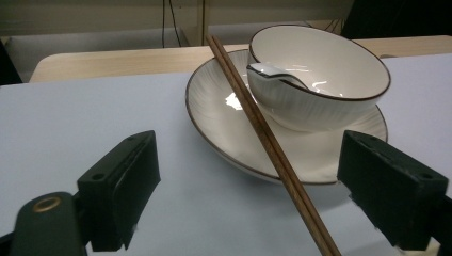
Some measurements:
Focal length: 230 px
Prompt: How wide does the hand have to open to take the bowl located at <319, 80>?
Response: 11 cm

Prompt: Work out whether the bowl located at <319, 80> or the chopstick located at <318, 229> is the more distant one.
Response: the bowl

